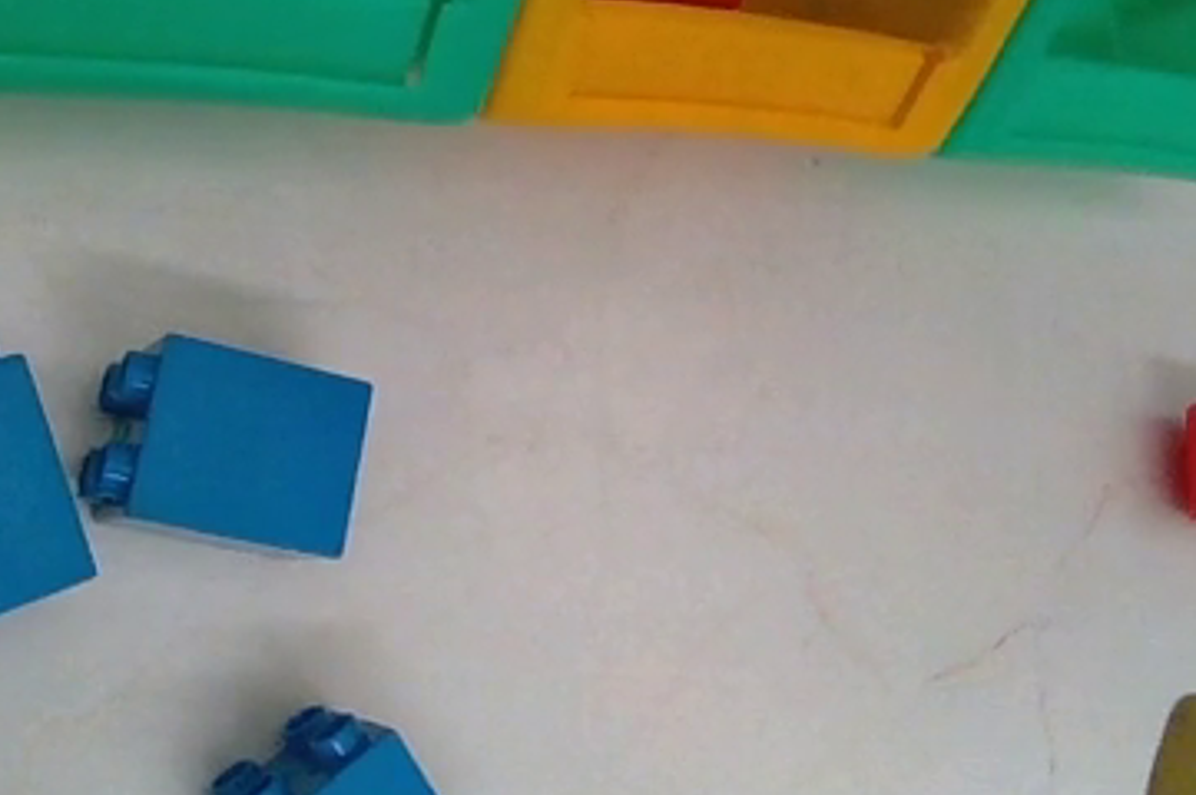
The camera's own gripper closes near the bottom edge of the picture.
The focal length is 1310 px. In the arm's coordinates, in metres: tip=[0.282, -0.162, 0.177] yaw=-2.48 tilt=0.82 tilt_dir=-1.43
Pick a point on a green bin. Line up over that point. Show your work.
Green bin: at (144, 21)
Spot straight below the gripper: (77, 673)
Error right in the picture ≈ -0.003 m
Error up in the picture ≈ 0.107 m
Picture right, in the arm's axes = (cos(yaw), sin(yaw)) = (cos(-2.48), sin(-2.48)) = (-0.789, -0.614)
Picture up, in the arm's axes = (-sin(yaw), cos(yaw)) = (0.614, -0.789)
Move = error right × picture right + error up × picture up = -0.003 × (-0.789, -0.614) + 0.107 × (0.614, -0.789) = (0.068, -0.083) m
New position = tip + move = (0.282, -0.162) + (0.068, -0.083) = (0.350, -0.245) m
Length of the move = √(0.068² + (-0.083)²) = 0.107 m
Already lined up (within 0.02 m)? 0.107 ≥ 0.02, so no
